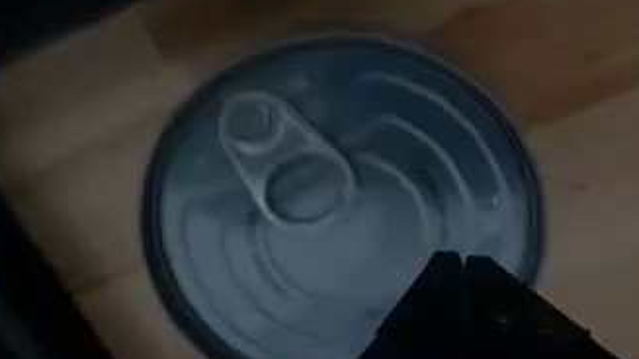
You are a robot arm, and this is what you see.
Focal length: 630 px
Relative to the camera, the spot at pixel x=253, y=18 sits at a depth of 0.149 meters.
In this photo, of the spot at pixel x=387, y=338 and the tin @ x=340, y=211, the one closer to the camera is the spot at pixel x=387, y=338.
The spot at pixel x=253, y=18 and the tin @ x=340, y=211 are 0.049 meters apart.
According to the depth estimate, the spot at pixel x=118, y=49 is 0.156 meters from the camera.
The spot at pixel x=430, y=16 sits 0.145 meters from the camera.
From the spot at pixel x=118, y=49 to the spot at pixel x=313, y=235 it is 0.064 meters.
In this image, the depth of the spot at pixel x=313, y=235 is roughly 0.141 meters.
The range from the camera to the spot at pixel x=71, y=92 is 0.161 meters.
